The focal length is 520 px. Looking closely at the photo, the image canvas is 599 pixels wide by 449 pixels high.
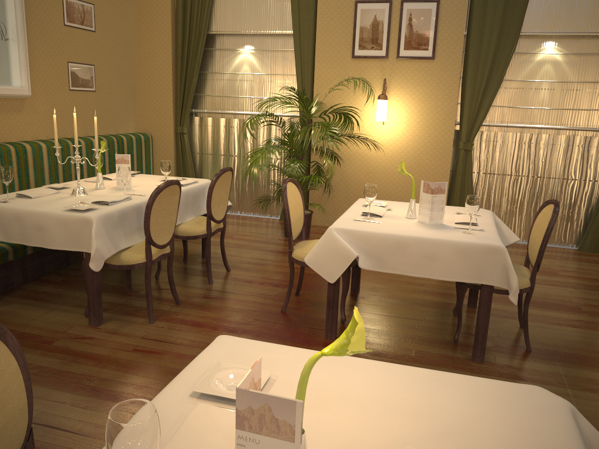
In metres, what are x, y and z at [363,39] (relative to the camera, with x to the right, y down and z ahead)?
(0.73, -2.10, 5.88)

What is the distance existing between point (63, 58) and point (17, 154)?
129 cm

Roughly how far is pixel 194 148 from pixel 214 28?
5.07 ft

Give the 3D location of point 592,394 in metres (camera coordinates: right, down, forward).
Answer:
(1.60, 0.93, 2.82)

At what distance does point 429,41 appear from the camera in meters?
5.69

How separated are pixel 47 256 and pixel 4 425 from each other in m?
3.31

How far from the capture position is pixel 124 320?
352cm

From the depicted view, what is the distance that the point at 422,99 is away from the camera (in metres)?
5.85

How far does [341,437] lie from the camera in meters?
1.17

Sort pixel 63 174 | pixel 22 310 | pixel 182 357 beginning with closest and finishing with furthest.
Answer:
pixel 182 357 < pixel 22 310 < pixel 63 174

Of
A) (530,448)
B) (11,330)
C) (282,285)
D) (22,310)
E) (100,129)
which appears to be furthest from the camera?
(100,129)

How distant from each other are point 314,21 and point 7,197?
3933mm

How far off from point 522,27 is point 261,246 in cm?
364

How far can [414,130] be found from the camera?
5945 millimetres

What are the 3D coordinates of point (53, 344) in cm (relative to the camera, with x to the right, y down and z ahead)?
(-149, 73, 315)

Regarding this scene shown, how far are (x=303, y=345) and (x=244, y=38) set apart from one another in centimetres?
453

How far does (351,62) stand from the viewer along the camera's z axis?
5.98m

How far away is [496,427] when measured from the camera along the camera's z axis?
1227 mm

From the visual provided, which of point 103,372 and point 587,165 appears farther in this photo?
point 587,165

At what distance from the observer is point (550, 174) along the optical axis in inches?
229

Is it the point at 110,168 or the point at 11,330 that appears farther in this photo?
the point at 110,168

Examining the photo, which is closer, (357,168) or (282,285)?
(282,285)

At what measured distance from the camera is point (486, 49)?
5.58 meters
